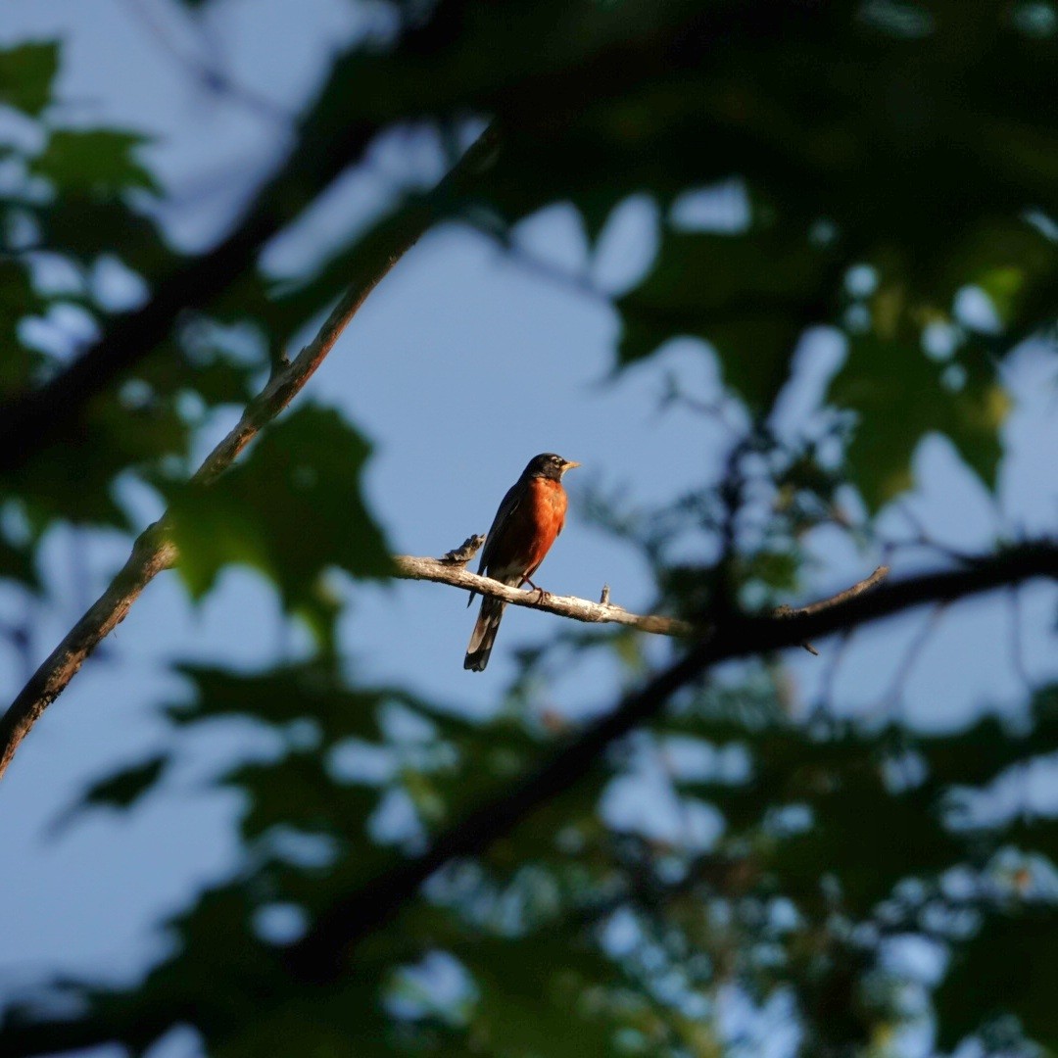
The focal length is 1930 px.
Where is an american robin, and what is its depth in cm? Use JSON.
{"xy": [518, 543], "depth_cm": 212.0}
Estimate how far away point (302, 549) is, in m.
0.89
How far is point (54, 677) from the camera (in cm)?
116.0
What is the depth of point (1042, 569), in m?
0.88
